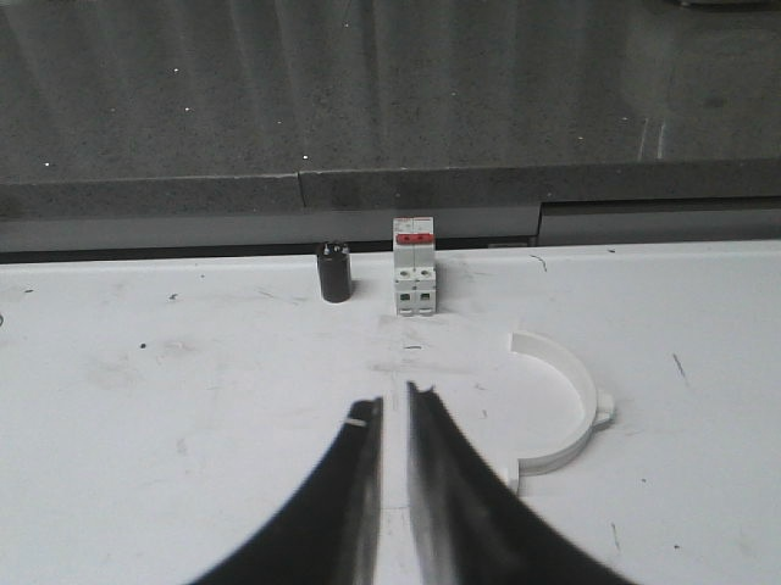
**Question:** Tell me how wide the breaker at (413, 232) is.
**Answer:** 3.5 centimeters.

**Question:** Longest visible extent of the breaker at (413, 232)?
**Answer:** 8.4 centimeters.

